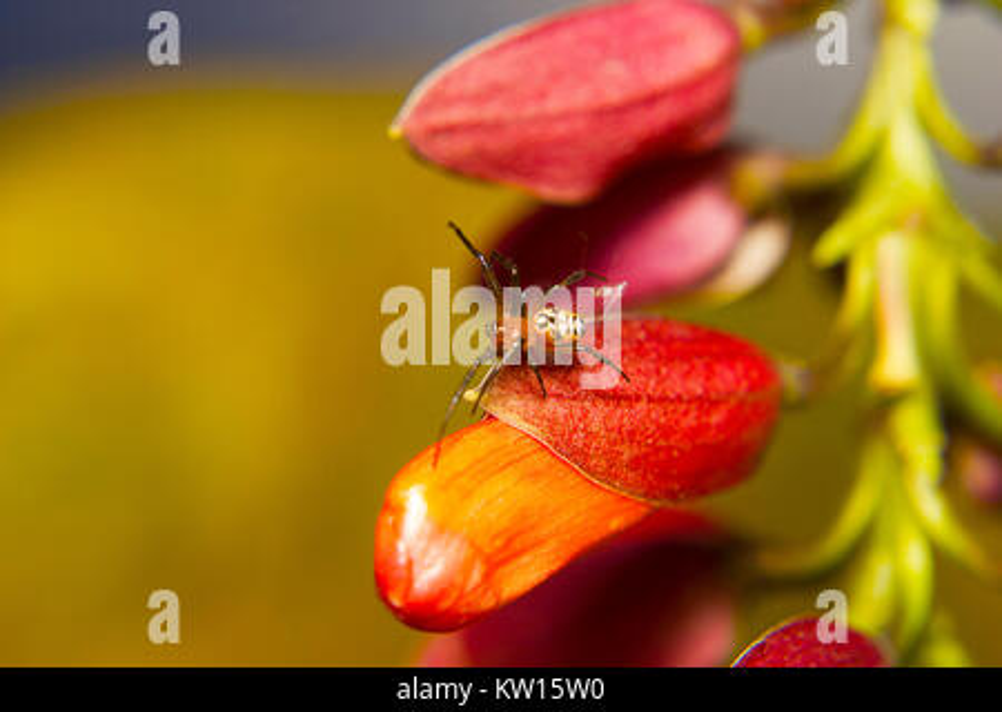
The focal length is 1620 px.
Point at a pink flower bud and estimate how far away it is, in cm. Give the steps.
Pixel: (637, 232)
Endpoints: (508, 256), (742, 210)
Size in pixels = √((742 − 508)² + (256 − 210)²) = 238 px
Actual size ≈ 1.2 cm
Distance = focal length × actual size / size in pixels = 1620 × 1.2 / 238 = 8.2 cm
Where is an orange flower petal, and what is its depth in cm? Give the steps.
Pixel: (486, 526)
Endpoints: (377, 568), (644, 503)
Size in pixels = √((644 − 377)² + (568 − 503)²) = 275 px
Actual size ≈ 1.1 cm
Distance = focal length × actual size / size in pixels = 1620 × 1.1 / 275 = 6.5 cm
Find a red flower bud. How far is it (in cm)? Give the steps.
Pixel: (542, 483)
Endpoints: (377, 581), (764, 359)
Size in pixels = √((764 − 377)² + (581 − 359)²) = 446 px
Actual size ≈ 1.8 cm
Distance = focal length × actual size / size in pixels = 1620 × 1.8 / 446 = 6.5 cm
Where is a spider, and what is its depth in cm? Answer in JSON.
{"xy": [522, 330], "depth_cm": 6.7}
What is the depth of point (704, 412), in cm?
7.1
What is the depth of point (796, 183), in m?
0.084
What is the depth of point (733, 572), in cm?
8.4
